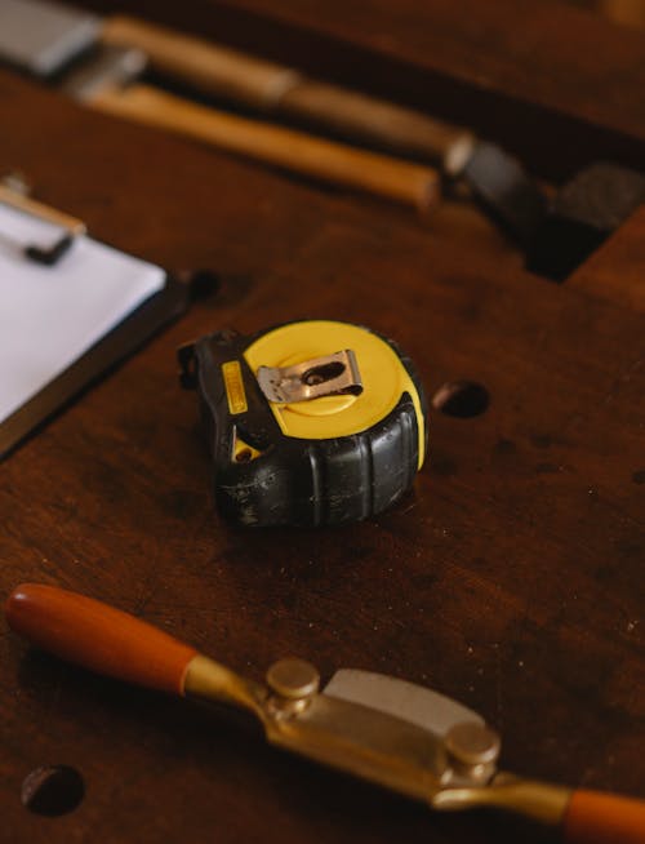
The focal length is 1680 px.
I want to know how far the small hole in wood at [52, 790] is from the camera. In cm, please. Roughly 47.9 centimeters.
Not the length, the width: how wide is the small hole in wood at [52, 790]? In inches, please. Roughly 0.7 inches.
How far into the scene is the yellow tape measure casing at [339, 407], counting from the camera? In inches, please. Roughly 20.5 inches.
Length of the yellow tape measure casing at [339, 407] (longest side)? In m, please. Roughly 0.059 meters.
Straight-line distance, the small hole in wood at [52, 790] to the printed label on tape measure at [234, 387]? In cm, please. Roughly 13.6 centimeters.
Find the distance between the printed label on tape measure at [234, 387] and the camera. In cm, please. Roughly 53.2 centimeters.
